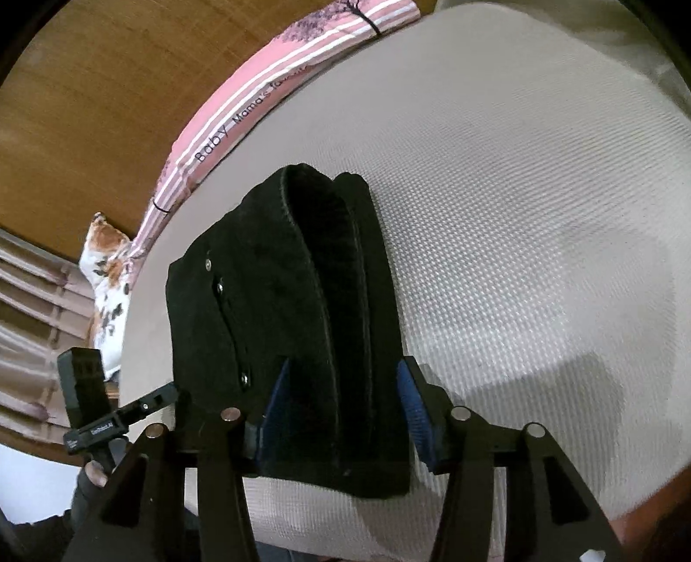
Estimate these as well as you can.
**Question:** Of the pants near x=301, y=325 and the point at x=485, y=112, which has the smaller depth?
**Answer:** The pants near x=301, y=325.

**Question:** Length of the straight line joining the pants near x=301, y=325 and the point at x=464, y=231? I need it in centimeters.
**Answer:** 10.3 cm

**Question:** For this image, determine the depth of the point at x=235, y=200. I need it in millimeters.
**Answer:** Depth: 335 mm.

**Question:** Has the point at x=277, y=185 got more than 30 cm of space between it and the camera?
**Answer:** No.

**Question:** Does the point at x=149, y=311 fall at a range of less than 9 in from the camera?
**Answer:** No.

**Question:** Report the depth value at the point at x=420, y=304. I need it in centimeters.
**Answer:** The depth is 14.1 cm.

